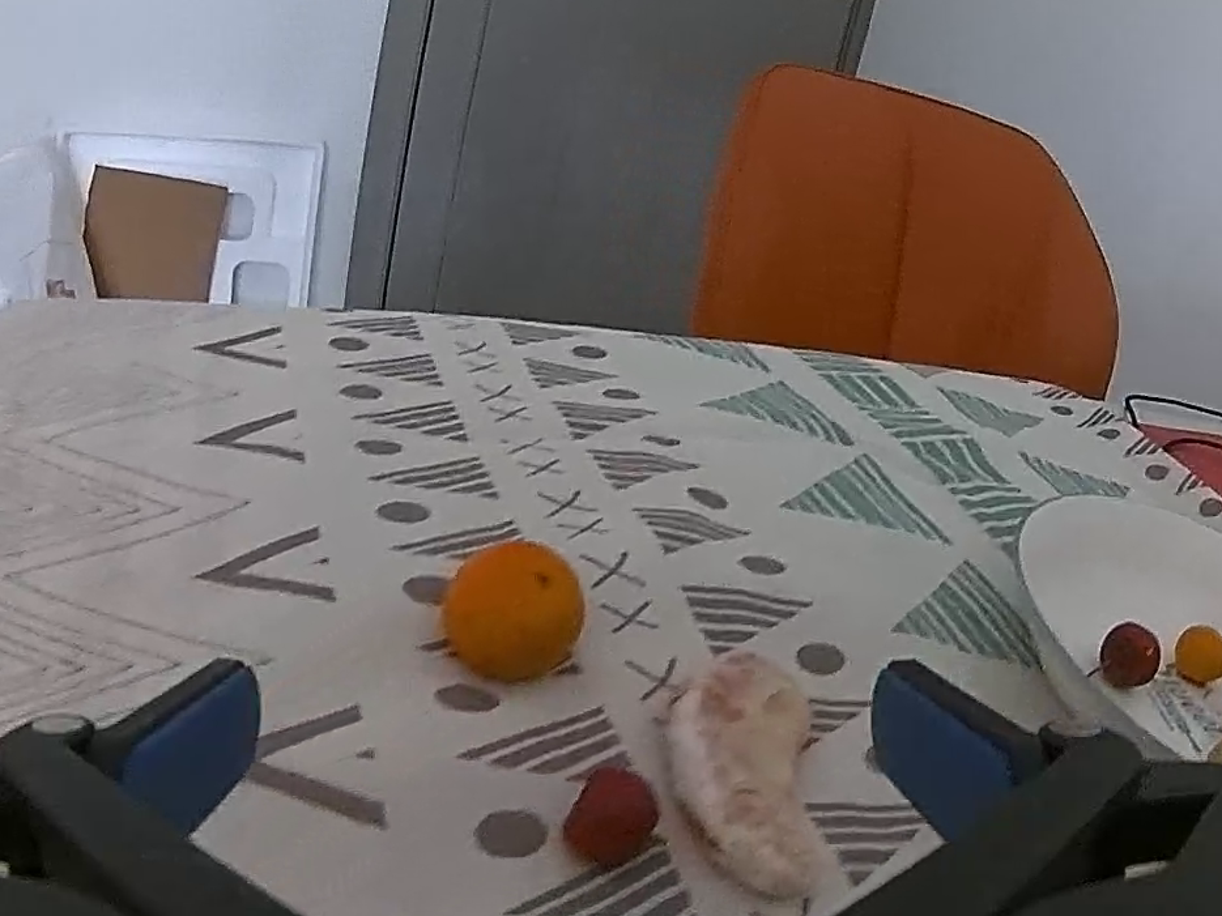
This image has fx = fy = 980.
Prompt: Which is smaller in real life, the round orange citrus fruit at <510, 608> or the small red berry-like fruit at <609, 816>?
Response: small red berry-like fruit

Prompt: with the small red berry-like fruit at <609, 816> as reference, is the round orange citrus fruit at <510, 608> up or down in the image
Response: up

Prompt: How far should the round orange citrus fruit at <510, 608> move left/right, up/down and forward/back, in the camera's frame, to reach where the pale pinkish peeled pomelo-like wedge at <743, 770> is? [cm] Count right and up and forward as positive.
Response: [6.2, -4.0, -2.5]

